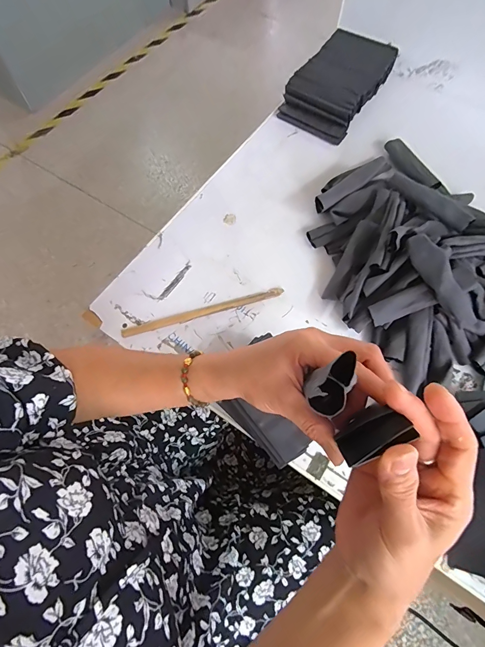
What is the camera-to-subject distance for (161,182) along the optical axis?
1740 millimetres

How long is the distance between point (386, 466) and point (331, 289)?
1.357ft

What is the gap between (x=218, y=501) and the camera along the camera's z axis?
0.57 meters

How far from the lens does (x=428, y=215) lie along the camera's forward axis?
59.4 centimetres

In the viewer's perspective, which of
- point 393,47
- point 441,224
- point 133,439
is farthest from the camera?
point 393,47

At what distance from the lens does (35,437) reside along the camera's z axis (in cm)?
31.1

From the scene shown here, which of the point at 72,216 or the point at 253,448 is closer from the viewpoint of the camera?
the point at 253,448

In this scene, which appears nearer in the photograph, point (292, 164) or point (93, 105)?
point (292, 164)

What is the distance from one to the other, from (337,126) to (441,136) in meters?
0.29

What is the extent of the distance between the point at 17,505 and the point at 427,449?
263mm

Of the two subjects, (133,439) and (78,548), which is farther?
(133,439)

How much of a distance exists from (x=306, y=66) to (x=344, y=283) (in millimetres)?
524

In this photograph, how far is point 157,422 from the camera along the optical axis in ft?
1.80

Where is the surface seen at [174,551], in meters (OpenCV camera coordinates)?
(-0.072, 0.243, 0.370)

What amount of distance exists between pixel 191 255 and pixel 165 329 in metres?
0.15

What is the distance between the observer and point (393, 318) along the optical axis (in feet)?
1.71

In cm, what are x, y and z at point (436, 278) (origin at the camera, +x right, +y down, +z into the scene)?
(27.2, -6.2, 48.6)

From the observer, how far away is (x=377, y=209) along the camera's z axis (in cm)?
59.8

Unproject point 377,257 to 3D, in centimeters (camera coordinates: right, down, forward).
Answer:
(21.2, -10.3, 54.4)

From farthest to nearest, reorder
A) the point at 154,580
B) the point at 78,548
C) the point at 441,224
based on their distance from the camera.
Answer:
the point at 441,224 > the point at 154,580 > the point at 78,548

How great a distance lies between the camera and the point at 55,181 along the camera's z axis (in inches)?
68.72

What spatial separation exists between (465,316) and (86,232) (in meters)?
1.60

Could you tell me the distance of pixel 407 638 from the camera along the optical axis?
3.342 feet
